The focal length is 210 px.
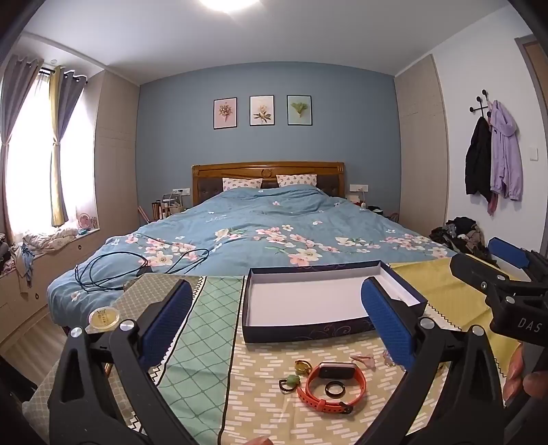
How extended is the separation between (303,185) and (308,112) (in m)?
0.950

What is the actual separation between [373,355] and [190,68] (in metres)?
3.131

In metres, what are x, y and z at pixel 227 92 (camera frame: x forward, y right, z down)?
(2.229, -0.609, -1.594)

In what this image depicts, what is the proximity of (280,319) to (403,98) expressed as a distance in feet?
9.753

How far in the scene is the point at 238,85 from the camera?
7.255 feet

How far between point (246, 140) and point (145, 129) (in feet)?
4.838

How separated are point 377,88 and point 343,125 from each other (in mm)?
811

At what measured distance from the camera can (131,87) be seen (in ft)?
6.417

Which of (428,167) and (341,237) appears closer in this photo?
(341,237)

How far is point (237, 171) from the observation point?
7.710ft

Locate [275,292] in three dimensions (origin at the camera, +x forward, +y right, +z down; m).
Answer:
(0.389, -0.001, 0.138)

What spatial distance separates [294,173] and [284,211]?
88.2 centimetres

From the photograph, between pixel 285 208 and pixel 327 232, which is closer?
pixel 327 232

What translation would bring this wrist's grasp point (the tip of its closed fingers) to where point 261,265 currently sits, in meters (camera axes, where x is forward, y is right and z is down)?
(0.504, -0.045, 0.103)

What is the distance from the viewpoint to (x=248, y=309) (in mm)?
327

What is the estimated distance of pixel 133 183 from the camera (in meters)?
2.372

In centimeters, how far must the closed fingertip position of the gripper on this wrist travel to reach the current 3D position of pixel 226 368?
17.3

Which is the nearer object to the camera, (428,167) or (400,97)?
(428,167)

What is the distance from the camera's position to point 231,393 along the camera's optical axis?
16.7cm

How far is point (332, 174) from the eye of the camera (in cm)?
235.0

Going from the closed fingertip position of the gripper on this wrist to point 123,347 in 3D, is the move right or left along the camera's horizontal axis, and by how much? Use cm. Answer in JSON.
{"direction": "left", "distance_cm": 5.3}

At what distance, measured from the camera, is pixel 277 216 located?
1.333 m

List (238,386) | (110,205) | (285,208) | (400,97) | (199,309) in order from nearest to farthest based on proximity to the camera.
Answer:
(238,386) → (199,309) → (285,208) → (110,205) → (400,97)

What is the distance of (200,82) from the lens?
218.7cm

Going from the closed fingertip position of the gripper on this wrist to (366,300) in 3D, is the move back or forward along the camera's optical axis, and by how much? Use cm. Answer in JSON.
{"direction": "back", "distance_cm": 2.9}

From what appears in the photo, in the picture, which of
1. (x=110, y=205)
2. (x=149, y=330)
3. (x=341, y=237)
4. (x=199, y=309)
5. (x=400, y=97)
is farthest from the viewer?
(x=400, y=97)

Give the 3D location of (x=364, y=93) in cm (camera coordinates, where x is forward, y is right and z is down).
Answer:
(221.6, 115.9, -166.0)
